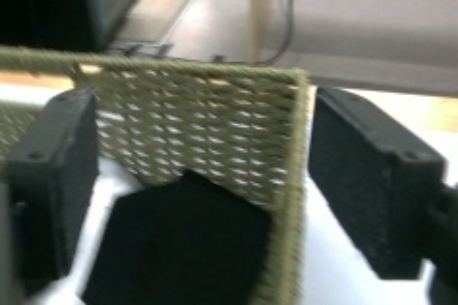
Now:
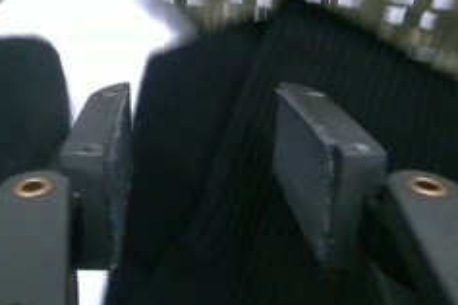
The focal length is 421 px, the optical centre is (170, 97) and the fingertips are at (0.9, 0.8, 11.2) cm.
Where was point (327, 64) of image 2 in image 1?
[206, 203]
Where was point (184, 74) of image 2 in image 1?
[133, 207]
